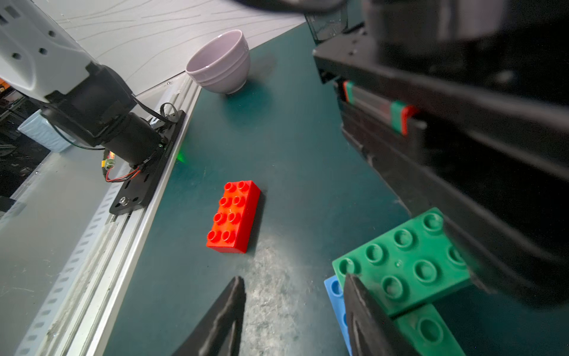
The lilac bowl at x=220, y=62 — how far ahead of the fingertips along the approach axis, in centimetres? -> 30 centimetres
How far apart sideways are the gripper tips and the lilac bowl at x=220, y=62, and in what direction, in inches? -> Left by 4 inches
